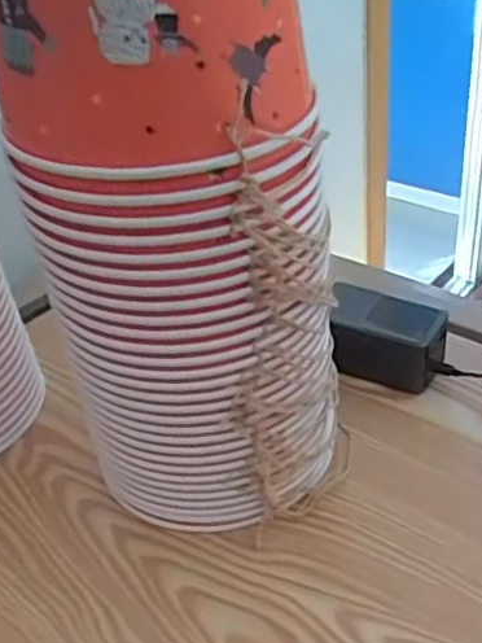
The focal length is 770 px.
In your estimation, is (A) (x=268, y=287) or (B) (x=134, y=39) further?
(A) (x=268, y=287)

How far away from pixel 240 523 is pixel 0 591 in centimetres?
14.9

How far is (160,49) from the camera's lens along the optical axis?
0.328 m

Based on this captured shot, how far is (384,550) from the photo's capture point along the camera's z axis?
0.457 m

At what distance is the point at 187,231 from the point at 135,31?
85mm

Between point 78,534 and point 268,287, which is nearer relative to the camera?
point 268,287

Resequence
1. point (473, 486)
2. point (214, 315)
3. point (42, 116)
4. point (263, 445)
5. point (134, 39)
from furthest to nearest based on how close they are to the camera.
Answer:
point (473, 486) → point (263, 445) → point (214, 315) → point (42, 116) → point (134, 39)

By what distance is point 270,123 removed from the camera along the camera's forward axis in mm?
361

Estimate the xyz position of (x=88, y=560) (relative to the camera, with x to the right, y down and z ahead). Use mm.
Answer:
(-94, 149, 476)

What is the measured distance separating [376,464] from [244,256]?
8.22 inches

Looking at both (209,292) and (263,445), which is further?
(263,445)

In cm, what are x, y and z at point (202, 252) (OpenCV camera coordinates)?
(-1.7, -3.2, 37.5)

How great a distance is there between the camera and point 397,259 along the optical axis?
7.720 feet

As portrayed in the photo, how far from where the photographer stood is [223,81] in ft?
1.115

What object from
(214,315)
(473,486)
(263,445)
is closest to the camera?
(214,315)

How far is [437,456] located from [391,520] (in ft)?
0.221

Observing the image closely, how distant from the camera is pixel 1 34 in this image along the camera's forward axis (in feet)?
1.153

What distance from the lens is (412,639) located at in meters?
0.404

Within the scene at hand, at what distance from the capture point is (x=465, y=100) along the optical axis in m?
1.969

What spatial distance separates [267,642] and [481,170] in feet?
6.528

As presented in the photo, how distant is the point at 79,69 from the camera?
0.338 meters

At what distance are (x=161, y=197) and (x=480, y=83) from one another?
1.821 meters

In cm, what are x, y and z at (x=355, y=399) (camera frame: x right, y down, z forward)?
(8.7, 6.0, 57.3)
